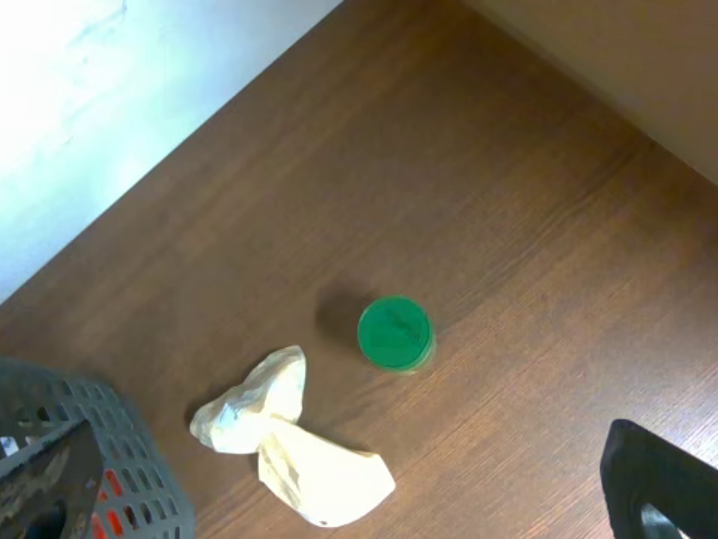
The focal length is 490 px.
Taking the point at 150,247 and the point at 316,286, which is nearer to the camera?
the point at 316,286

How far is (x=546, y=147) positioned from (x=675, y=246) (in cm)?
16.5

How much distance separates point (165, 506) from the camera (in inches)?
18.33

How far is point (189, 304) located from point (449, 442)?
0.335 meters

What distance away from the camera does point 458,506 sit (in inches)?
18.15

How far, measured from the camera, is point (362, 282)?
21.34 inches

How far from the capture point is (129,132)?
1.904 feet

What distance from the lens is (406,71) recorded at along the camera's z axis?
60.5cm

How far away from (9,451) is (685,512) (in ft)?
1.348

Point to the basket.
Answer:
(33,436)

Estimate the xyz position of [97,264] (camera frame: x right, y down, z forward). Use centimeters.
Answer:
(-33.8, -0.7, 62.4)

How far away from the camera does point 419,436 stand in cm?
48.6

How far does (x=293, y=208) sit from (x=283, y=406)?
0.771ft

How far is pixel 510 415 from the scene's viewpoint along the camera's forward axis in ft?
1.552

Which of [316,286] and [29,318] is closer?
[316,286]

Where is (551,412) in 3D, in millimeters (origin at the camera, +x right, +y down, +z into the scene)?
(185, 137, 466)

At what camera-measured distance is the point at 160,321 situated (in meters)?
0.582

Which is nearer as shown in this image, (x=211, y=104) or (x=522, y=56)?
(x=522, y=56)
